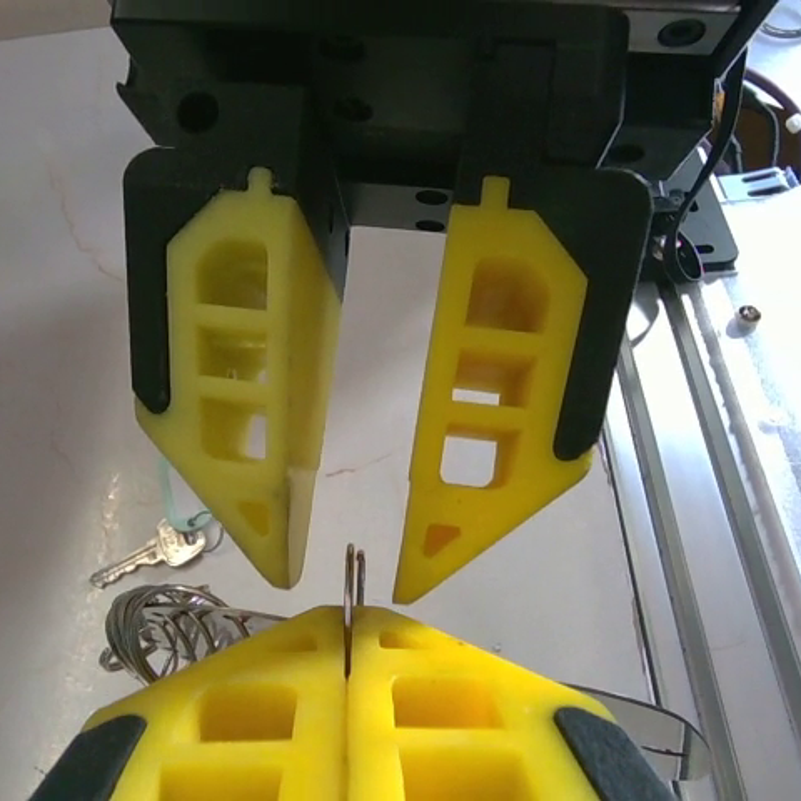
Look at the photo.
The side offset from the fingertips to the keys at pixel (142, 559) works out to 8.9 centimeters to the left.
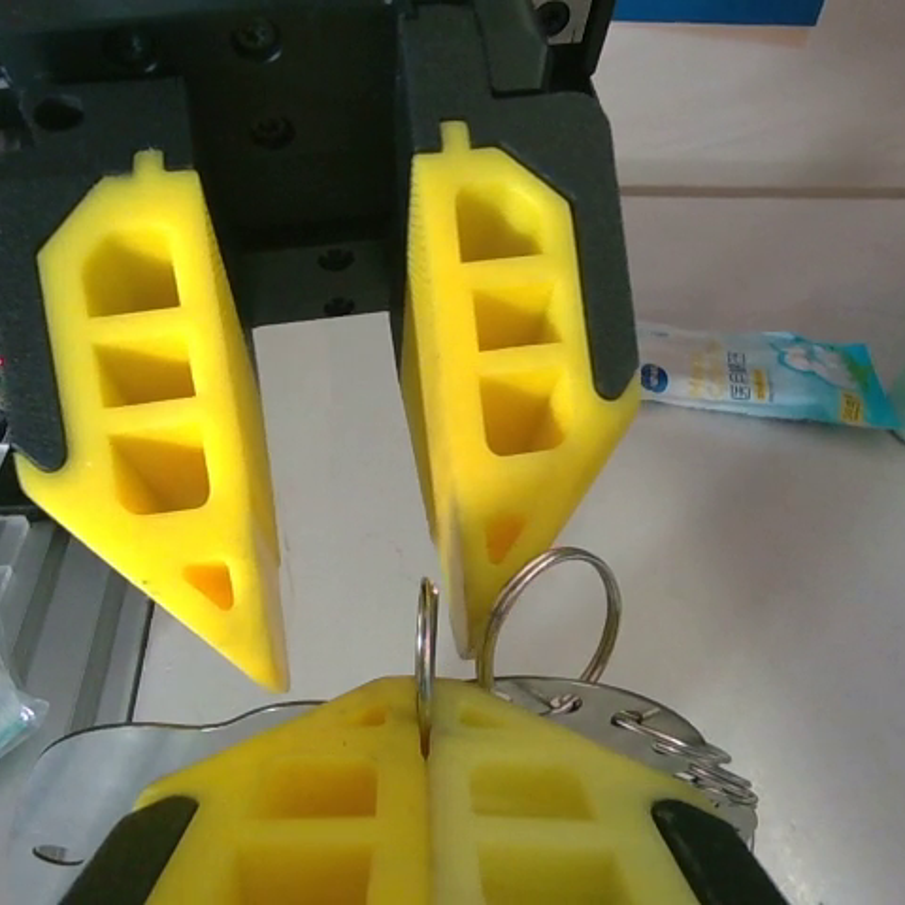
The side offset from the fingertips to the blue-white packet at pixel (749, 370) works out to 18.7 centimeters to the right.
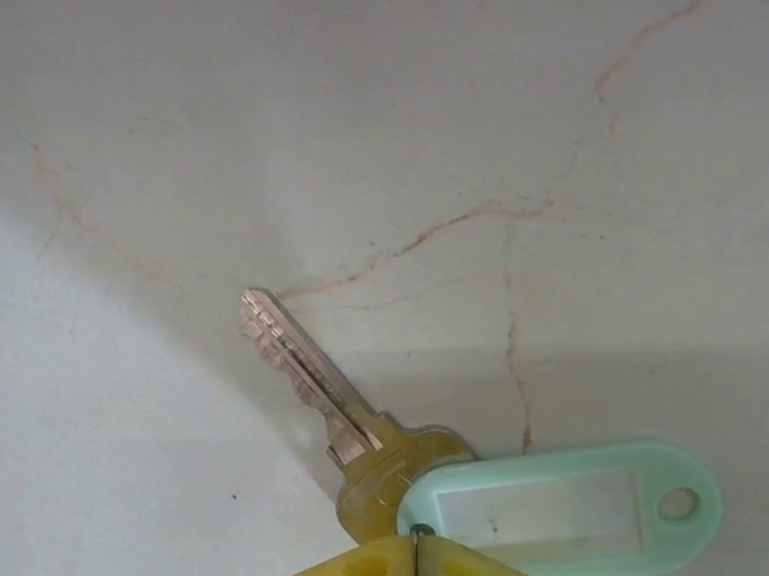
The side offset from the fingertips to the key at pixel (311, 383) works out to 1.7 centimeters to the left.
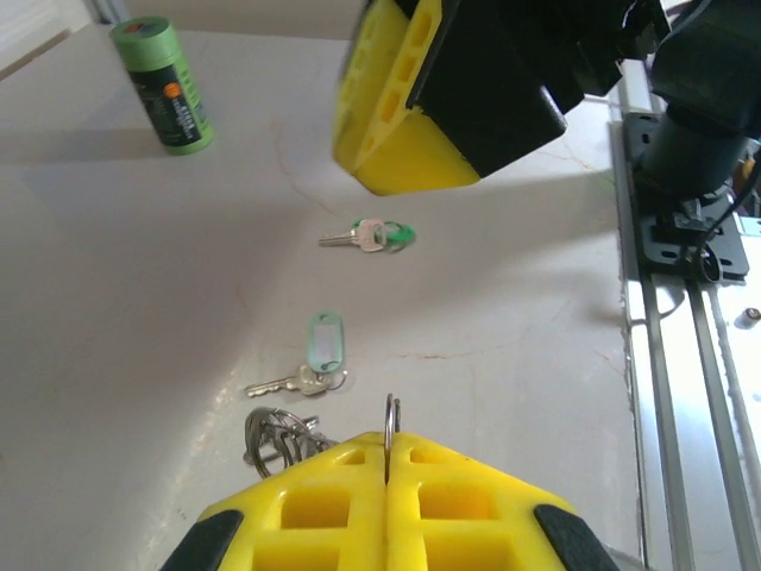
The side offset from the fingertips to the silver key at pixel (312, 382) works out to 4.5 centimeters to the left.
